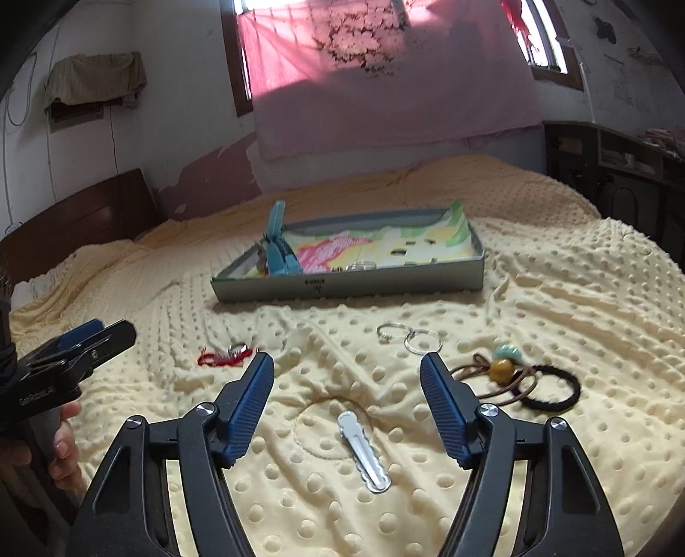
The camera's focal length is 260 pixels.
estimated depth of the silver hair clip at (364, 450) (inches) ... 5
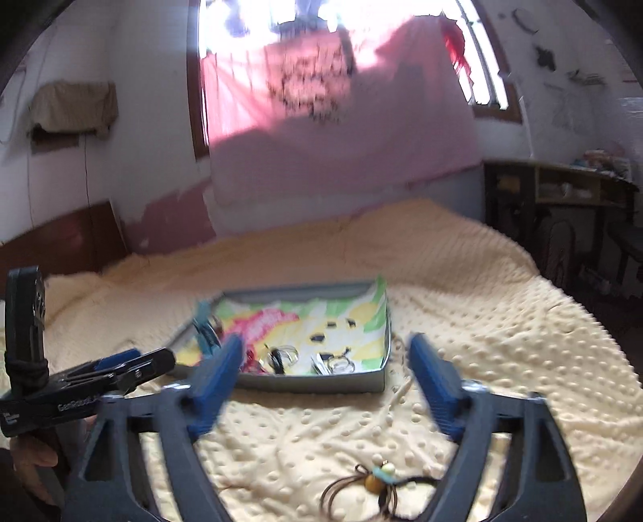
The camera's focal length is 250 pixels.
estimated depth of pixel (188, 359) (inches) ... 14
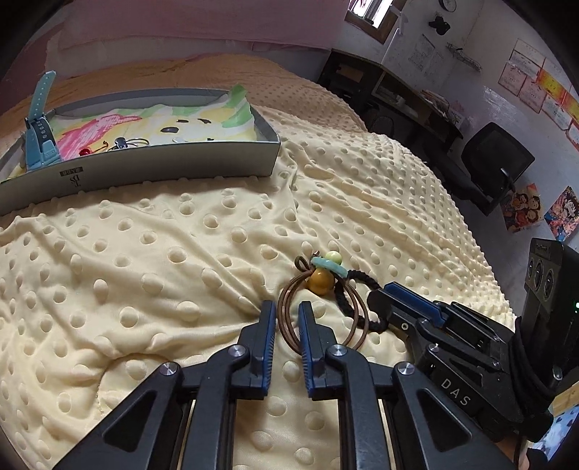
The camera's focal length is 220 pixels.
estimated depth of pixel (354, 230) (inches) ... 8
